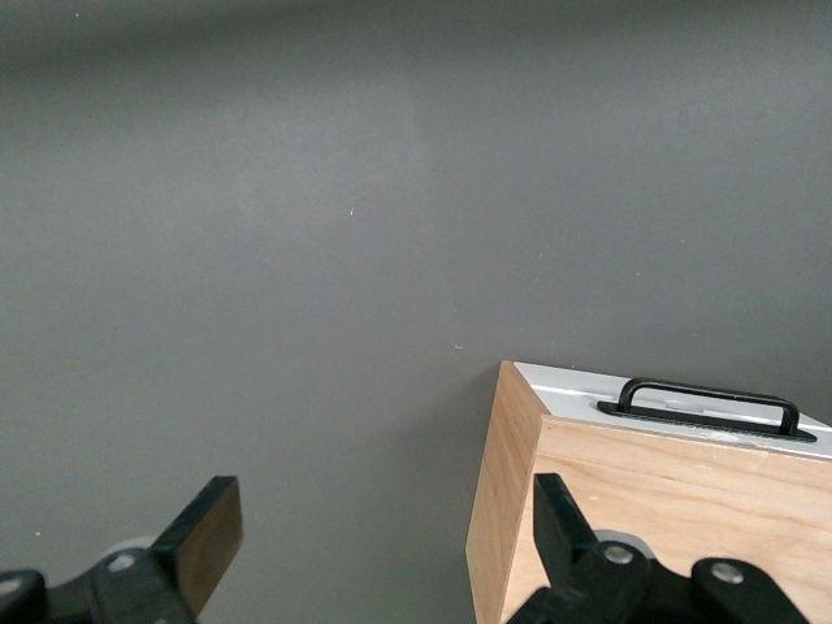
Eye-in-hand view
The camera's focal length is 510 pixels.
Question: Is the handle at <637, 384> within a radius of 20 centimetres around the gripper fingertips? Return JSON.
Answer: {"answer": false}

